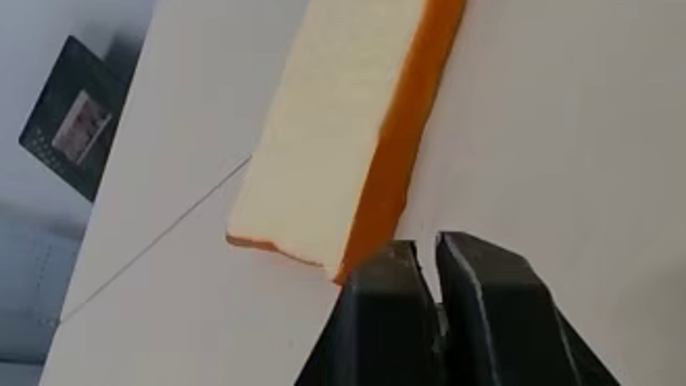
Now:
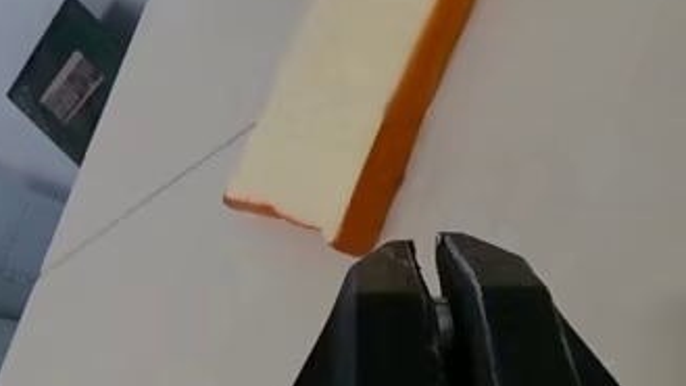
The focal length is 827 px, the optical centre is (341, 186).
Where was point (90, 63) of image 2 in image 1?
[97, 102]
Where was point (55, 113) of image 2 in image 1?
[67, 155]
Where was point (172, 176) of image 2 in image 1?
[177, 213]
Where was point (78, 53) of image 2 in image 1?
[84, 93]
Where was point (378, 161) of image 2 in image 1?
[377, 187]
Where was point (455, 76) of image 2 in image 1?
[450, 89]
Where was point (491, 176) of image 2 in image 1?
[495, 195]
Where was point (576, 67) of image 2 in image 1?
[576, 70]
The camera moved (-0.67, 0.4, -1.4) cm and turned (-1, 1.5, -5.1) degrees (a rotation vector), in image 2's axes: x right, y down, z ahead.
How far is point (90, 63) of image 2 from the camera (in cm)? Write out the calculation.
Match in image 1: (97, 102)
Lens distortion: small
Without the rotation = (97, 102) rotated by (1, -1.5, 5.1) degrees = (82, 64)
Parallax in x = 82 - 90 = -8 px, too small to triangulate
Estimated depth: about 102.9 cm
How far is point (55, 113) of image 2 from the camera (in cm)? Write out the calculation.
Match in image 1: (67, 155)
Lens distortion: small
Without the rotation = (67, 155) rotated by (1, -1.5, 5.1) degrees = (47, 115)
Parallax in x = 47 - 55 = -8 px, too small to triangulate
Estimated depth: about 116.0 cm
